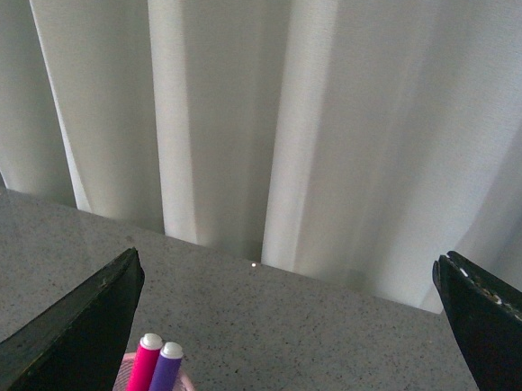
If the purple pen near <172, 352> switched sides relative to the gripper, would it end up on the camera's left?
No.

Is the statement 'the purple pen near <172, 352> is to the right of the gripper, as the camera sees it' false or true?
False.

